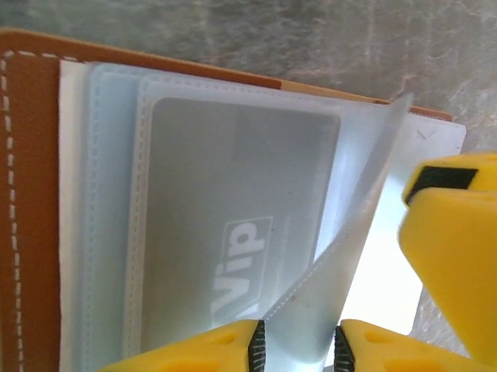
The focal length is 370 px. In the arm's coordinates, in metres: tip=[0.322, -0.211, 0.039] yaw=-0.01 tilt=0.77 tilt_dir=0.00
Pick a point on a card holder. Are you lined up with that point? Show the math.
Card holder: pixel (30, 207)
Spot straight below the gripper: (282, 322)
Error right in the picture ≈ -0.042 m
Error up in the picture ≈ 0.043 m
Picture right, in the arm's axes = (cos(yaw), sin(yaw)) = (cos(-0.01), sin(-0.01)) = (1.000, -0.010)
Picture up, in the arm's axes = (-sin(yaw), cos(yaw)) = (0.010, 1.000)
Move = error right × picture right + error up × picture up = -0.042 × (1.000, -0.010) + 0.043 × (0.010, 1.000) = (-0.042, 0.043) m
Target = tip + move = (0.322, -0.211) + (-0.042, 0.043) = (0.280, -0.168) m
Length of the move = √((-0.042)² + 0.043²) = 0.060 m
Lined up (within 0.02 m)? 0.060 ≥ 0.02, so no
